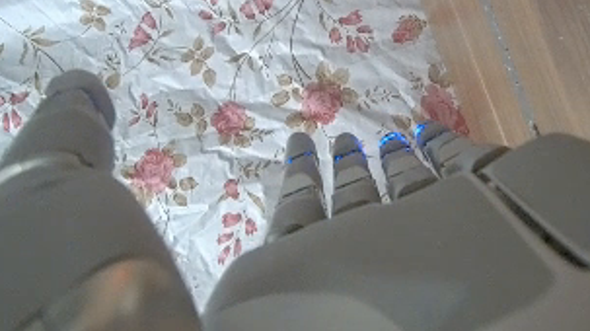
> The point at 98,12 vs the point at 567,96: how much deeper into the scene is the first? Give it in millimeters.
408 mm
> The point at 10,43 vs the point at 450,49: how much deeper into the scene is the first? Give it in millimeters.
202 mm
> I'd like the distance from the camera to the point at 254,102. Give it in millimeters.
589 mm
